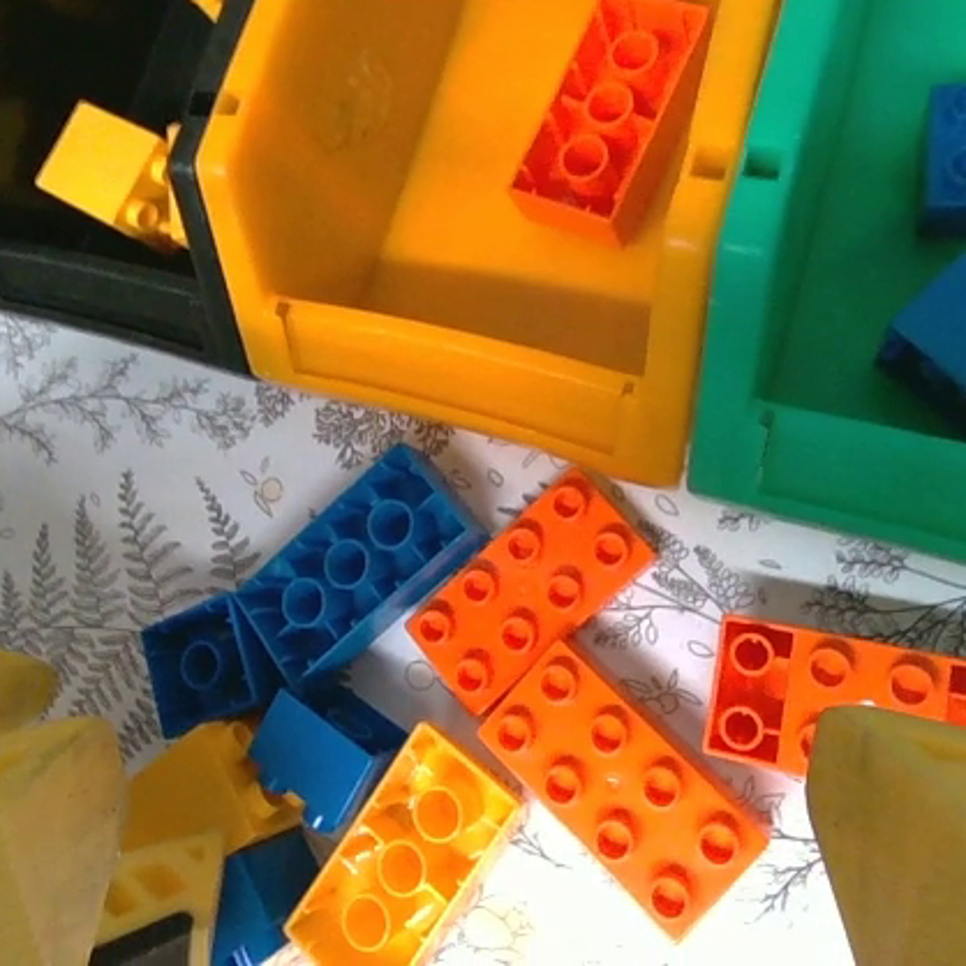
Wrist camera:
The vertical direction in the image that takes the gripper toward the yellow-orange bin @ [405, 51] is up.
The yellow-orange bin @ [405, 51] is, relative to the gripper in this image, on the left.
